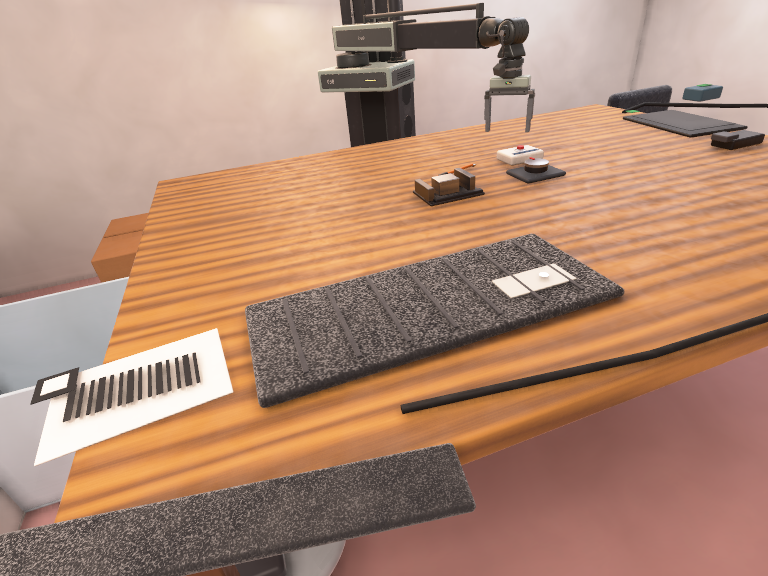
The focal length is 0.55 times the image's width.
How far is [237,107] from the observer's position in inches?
94.28

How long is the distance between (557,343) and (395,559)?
0.80 metres

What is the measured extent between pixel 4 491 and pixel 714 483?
199.4 centimetres

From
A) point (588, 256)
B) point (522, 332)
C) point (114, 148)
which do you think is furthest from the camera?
point (114, 148)

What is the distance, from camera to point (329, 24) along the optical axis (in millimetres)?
2353

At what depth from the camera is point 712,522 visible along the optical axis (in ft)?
3.64

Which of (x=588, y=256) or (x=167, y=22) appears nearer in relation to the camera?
(x=588, y=256)

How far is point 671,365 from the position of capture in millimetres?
586

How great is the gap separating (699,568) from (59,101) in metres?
3.02

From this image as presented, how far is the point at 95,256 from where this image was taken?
1659 millimetres

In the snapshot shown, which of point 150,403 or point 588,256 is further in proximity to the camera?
point 588,256

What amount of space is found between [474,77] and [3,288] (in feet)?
10.02

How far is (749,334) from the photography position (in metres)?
0.62

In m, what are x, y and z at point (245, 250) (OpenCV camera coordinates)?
(-0.317, -0.086, 0.990)

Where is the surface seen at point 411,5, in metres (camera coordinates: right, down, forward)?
(0.155, -1.596, 2.445)

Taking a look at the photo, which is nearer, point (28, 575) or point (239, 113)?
point (28, 575)

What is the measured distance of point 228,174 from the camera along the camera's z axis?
1.52m

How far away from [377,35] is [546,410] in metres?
1.56

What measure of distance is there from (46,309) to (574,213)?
1755mm

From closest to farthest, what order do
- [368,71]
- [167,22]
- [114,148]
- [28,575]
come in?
[28,575]
[368,71]
[167,22]
[114,148]

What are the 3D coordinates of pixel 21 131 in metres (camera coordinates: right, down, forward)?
(-1.781, -0.769, 2.126)

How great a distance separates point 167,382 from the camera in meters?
0.62

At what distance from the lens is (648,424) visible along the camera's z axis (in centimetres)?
137.5
